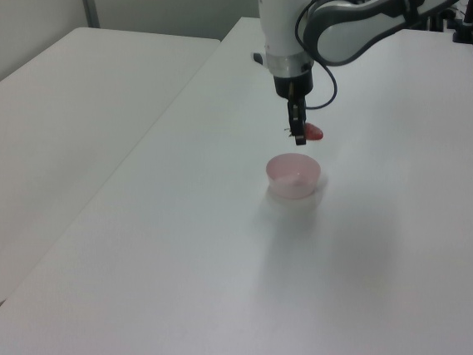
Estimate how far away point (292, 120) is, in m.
0.983
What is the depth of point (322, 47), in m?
0.803
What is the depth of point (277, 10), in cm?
86.4
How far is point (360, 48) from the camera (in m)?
0.803
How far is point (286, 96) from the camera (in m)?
0.986
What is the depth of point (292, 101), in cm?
98.8
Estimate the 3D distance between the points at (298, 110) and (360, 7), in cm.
26.0
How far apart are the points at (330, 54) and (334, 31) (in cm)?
3.8
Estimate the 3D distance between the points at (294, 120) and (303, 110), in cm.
4.7
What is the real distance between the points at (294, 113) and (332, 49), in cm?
21.1
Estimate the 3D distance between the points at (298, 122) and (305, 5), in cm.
22.4
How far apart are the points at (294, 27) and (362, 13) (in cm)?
13.7
